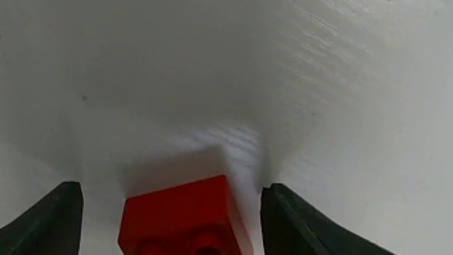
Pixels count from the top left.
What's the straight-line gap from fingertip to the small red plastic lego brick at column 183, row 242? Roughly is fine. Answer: About 2 centimeters straight-line.
